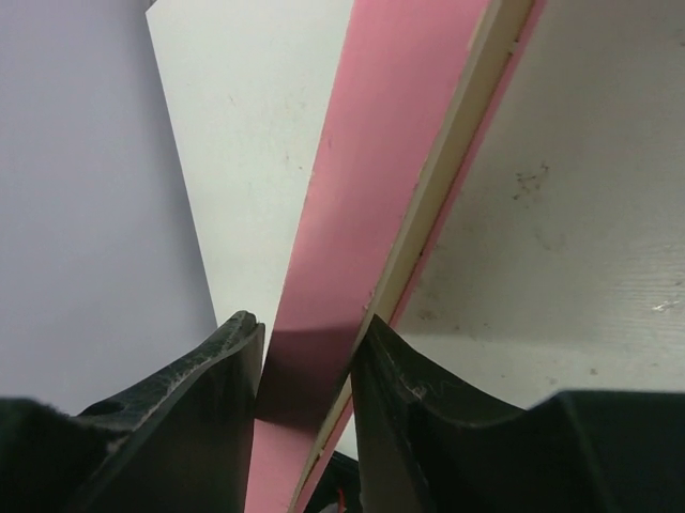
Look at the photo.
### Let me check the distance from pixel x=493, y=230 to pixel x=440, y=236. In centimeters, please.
Approximately 5.5cm.

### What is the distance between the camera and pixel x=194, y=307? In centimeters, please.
Approximately 84.4cm.

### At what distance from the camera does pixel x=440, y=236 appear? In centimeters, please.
Approximately 45.3cm.

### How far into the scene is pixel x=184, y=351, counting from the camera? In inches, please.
Approximately 32.8in.

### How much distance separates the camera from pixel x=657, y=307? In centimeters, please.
Approximately 34.0cm.

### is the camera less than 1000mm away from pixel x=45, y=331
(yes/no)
Yes.

